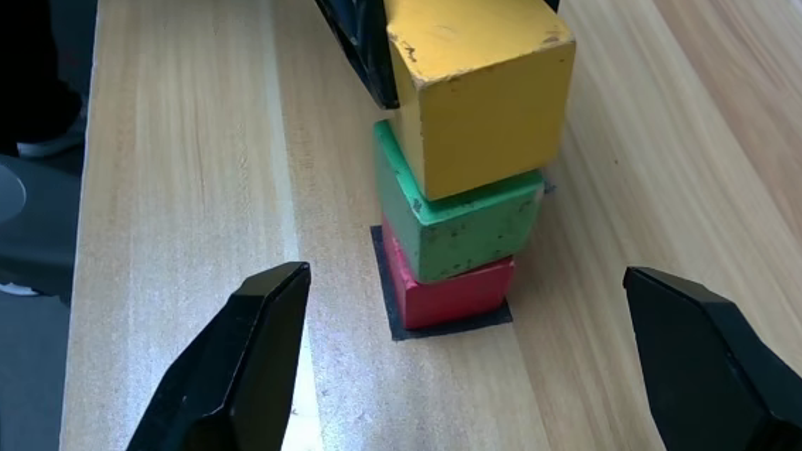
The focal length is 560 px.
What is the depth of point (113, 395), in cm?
20.7
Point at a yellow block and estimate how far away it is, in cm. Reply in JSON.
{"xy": [477, 72], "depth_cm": 12.8}
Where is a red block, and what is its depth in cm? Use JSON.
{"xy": [454, 294], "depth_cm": 20.8}
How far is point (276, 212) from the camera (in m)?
0.25
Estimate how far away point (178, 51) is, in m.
0.30
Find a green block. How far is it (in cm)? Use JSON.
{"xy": [457, 222], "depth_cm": 16.6}
